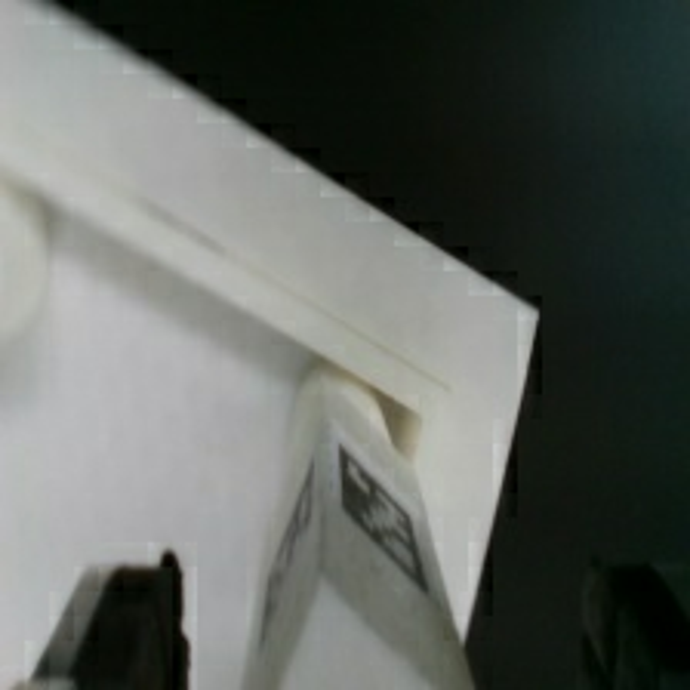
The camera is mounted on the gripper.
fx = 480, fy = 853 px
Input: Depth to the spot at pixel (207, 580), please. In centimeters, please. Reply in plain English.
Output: Somewhere near 17.0 cm.
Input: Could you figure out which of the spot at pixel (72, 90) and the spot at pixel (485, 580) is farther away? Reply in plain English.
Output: The spot at pixel (485, 580) is the farther one.
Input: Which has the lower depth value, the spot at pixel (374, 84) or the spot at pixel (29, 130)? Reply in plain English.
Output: Looks like the spot at pixel (29, 130).
